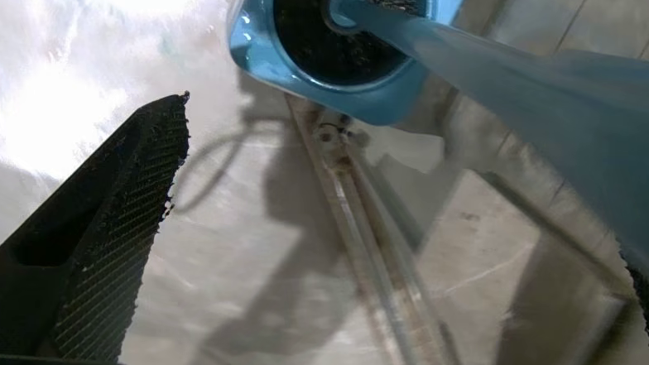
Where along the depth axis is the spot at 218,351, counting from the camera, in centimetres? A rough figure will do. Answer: 52 centimetres
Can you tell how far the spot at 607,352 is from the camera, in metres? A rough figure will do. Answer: 0.15 metres
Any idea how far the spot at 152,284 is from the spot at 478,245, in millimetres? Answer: 361 millimetres
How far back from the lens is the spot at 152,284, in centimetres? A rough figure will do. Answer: 49 centimetres
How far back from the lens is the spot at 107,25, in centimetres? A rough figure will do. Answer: 40 centimetres
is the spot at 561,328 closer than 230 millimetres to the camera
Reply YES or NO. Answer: YES
